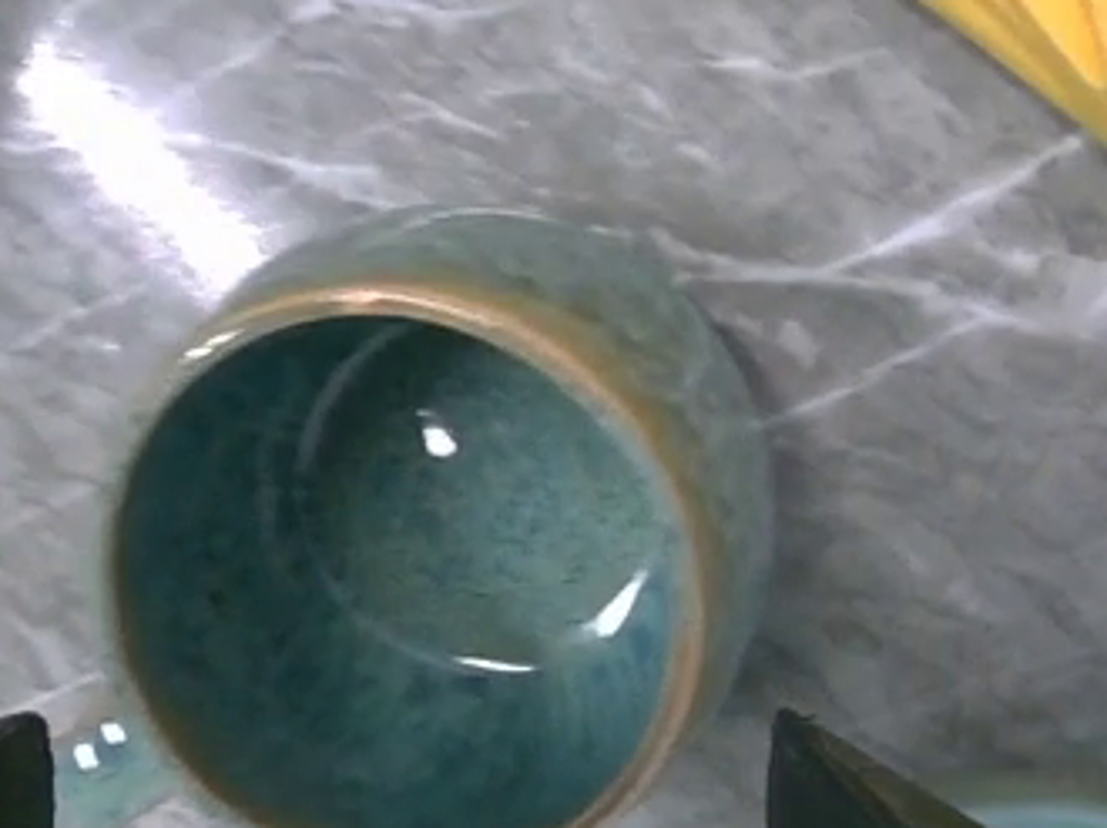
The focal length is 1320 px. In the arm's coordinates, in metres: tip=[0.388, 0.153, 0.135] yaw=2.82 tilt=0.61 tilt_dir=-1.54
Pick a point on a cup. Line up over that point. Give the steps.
Cup: pixel (441, 507)
Spot straight below the gripper: (567, 502)
Offset right in the image ≈ -0.026 m
Offset up in the image ≈ -0.002 m
Image right, in the arm's axes = (cos(yaw), sin(yaw)) = (cos(2.82), sin(2.82)) = (-0.949, 0.316)
Image up, in the arm's axes = (-sin(yaw), cos(yaw)) = (-0.316, -0.949)
Move = offset right × image right + offset up × image up = -0.026 × (-0.949, 0.316) + (-0.002) × (-0.316, -0.949) = (0.025, -0.006) m
Target = tip + move = (0.388, 0.153) + (0.025, -0.006) = (0.413, 0.147) m
Length of the move = √(0.025² + (-0.006)²) = 0.026 m
Lined up before moving (within 0.02 m)? 0.026 ≥ 0.02, so no
